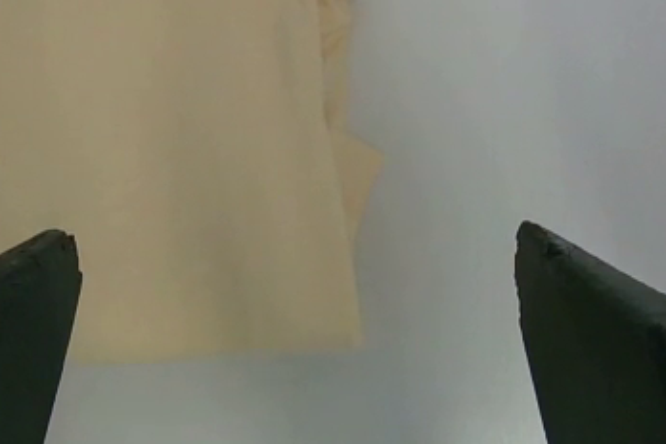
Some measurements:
How far must I translate sideways so my jaws align with the folded tan t-shirt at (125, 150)? No need to be exact. -> That's 9 centimetres left.
What is the depth value of the folded tan t-shirt? No need to be exact. -> About 40 centimetres.
